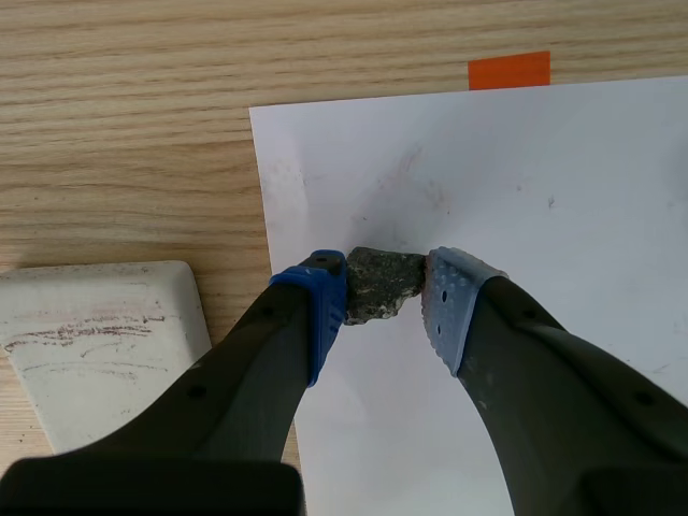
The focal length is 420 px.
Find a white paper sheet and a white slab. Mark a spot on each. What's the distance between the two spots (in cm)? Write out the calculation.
White paper sheet: pixel (538, 215), depth ≈ 11.9 cm
White slab: pixel (98, 344), depth ≈ 12.8 cm
Difference across the image ≈ 13.5 cm
Depth difference = 12.8 - 11.9 = 0.9 cm
Distance = sqrt(difference across the image^2 + depth difference^2) = sqrt(13.5^2 + 0.9^2) = 13.5 cm
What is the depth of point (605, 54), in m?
0.103
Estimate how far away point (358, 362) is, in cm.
14.1
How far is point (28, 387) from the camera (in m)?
0.135
